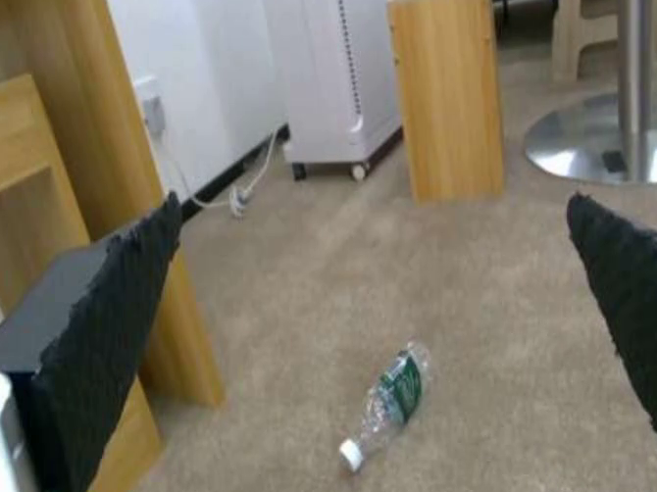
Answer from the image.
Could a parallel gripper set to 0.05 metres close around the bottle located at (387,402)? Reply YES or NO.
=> NO
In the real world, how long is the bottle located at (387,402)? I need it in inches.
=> 8.8
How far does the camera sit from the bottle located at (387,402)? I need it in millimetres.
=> 680
